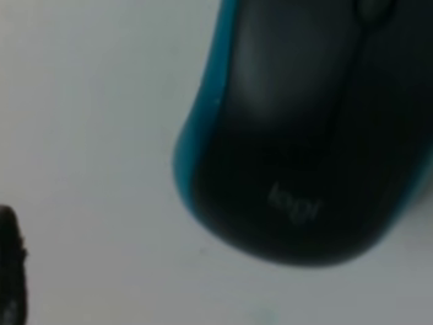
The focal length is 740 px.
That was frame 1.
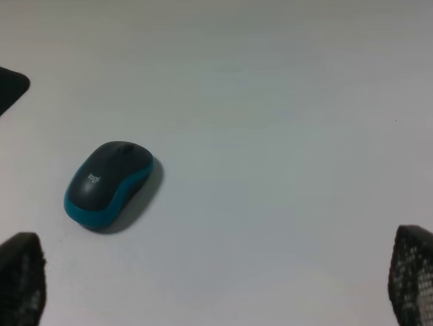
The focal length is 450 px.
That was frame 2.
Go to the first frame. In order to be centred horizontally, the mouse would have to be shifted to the left.
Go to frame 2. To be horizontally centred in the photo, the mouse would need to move right.
